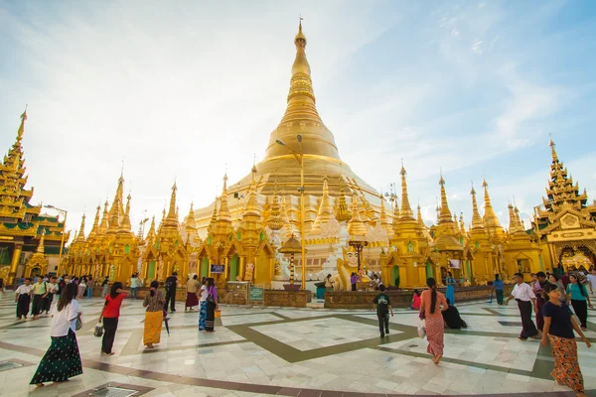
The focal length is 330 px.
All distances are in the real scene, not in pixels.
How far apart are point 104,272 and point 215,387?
87.9 feet

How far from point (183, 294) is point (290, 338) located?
36.2 ft

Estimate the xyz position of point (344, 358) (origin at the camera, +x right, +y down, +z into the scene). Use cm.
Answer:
(81, 280, 577)

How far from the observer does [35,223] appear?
34438mm

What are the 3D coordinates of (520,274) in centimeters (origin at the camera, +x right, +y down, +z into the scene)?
(518, 177, 772)

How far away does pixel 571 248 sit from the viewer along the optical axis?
3297 cm

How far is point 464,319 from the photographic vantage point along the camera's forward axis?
10328 millimetres

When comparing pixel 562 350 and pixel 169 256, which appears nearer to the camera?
pixel 562 350

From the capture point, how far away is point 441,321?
217 inches

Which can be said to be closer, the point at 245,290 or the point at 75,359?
the point at 75,359

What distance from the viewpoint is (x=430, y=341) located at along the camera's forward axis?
551cm

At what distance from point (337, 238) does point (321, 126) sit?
2379cm

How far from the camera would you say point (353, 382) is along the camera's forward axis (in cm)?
459

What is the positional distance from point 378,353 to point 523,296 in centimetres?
397

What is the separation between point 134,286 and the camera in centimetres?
1823

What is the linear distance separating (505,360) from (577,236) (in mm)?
35519

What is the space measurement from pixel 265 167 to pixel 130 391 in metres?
35.6

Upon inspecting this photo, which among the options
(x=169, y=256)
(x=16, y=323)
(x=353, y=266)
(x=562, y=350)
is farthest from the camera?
(x=169, y=256)

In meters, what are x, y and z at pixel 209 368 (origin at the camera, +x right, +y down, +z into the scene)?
(-1.41, 2.70, 5.24)

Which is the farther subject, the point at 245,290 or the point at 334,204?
the point at 334,204

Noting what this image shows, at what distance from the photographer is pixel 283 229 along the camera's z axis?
2480 centimetres

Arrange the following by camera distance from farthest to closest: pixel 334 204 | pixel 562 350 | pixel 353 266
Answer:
pixel 334 204
pixel 353 266
pixel 562 350

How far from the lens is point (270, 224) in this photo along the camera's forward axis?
24094 millimetres
